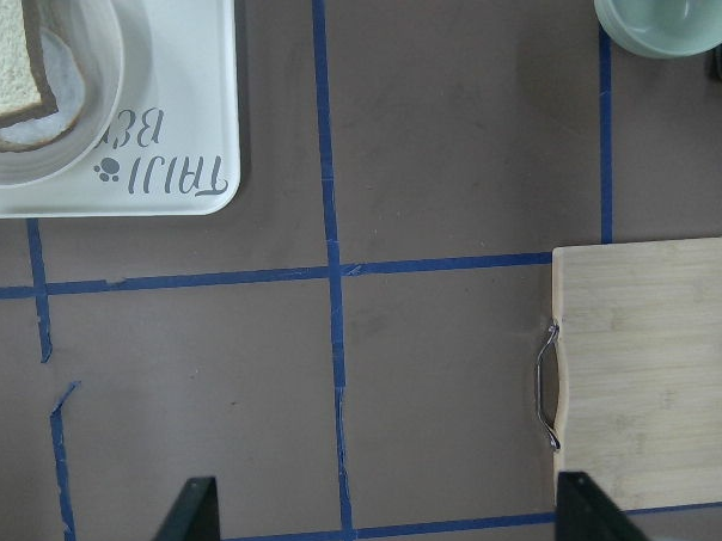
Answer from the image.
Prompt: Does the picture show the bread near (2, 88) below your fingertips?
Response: No.

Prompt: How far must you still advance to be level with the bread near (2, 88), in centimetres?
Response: For the fingertips to be even with the bread near (2, 88), the arm must advance 24.8 centimetres.

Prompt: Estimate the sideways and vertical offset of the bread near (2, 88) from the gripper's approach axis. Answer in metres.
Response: The sideways and vertical offset from the gripper's axis to the bread near (2, 88) is 0.251 metres left and 0.170 metres up.

